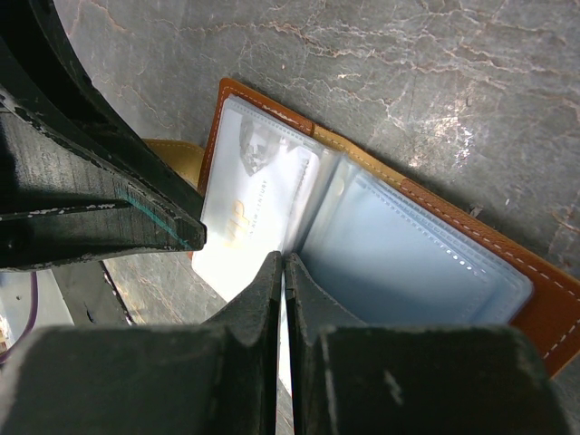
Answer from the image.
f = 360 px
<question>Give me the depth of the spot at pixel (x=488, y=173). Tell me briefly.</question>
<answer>About 10.0 centimeters from the camera.</answer>
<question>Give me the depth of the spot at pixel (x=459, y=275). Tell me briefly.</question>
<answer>About 10.1 centimeters from the camera.</answer>
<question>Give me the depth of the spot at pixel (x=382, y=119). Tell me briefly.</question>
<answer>About 11.9 centimeters from the camera.</answer>
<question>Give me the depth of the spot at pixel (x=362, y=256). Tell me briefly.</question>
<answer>About 12.2 centimeters from the camera.</answer>
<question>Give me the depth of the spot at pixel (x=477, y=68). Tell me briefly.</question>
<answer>About 9.9 centimeters from the camera.</answer>
